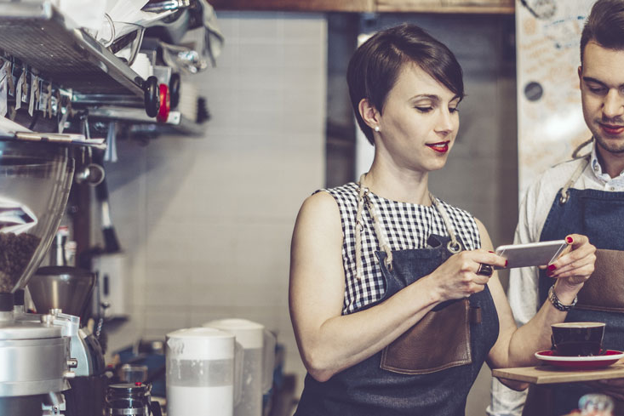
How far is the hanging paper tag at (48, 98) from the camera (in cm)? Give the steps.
Endpoints: (49, 82), (49, 118)
True span ≈ 8.6 cm
Span in pixels = 118 - 82 = 36 px
Focal length ≈ 840 px
Distance from the camera = focal length × true span / span in pixels = 840 × 8.6 / 36 = 200.7 cm
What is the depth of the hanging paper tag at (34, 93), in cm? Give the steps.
Endpoints: (35, 75), (32, 115)
True span ≈ 9.0 cm
Span in pixels = √((35 - 32)² + (115 - 75)²) = 40 px
Distance from the camera = focal length × true span / span in pixels = 840 × 9.0 / 40 = 189.0 cm
